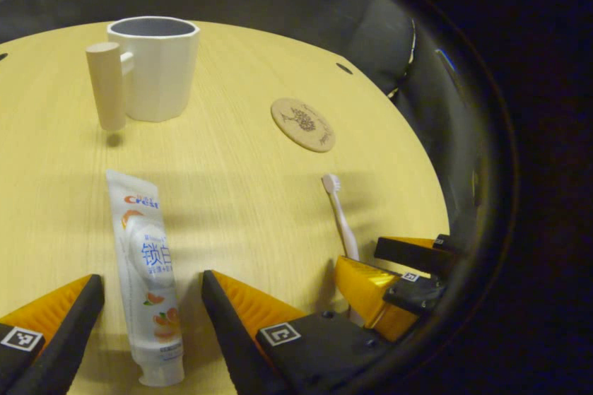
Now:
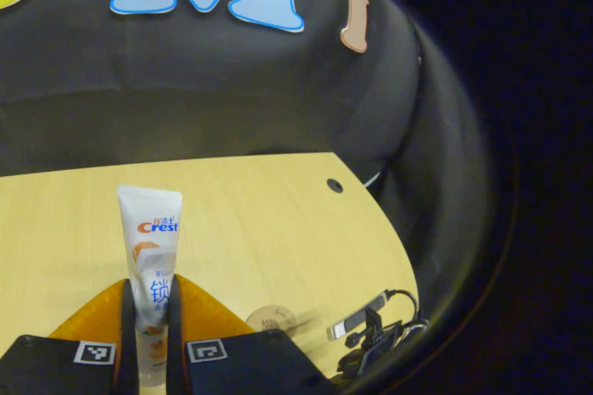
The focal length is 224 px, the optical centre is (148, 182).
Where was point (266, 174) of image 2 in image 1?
[275, 45]
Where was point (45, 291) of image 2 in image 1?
[57, 80]
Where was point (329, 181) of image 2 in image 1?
[338, 64]
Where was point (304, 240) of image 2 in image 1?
[318, 84]
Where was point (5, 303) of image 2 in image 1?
[9, 98]
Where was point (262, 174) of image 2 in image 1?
[272, 44]
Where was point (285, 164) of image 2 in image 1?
[294, 47]
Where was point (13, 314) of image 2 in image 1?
[13, 103]
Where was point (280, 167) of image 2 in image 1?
[290, 47]
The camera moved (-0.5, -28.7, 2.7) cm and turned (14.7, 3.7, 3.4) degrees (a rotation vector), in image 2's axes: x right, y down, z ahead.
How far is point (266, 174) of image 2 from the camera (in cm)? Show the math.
In image 1: (275, 45)
Lens distortion: too large to triangulate
Depth ≈ 50.1 cm
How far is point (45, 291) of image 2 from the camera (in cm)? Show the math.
In image 1: (57, 80)
Lens distortion: too large to triangulate
Depth ≈ 29.0 cm
